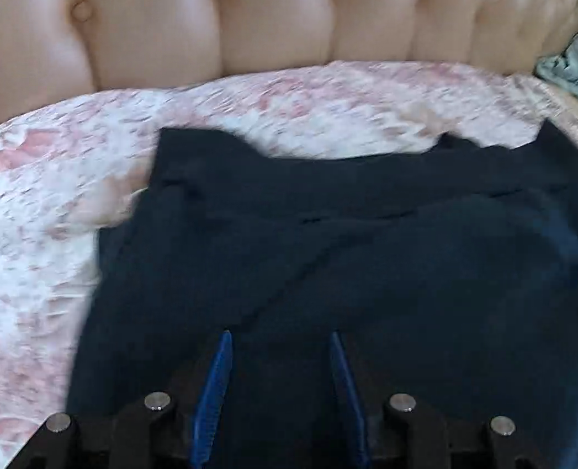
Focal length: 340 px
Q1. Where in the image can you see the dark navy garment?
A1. x=415, y=268

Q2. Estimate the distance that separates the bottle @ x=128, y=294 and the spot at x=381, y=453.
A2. I can't tell, because I don't see any bottle.

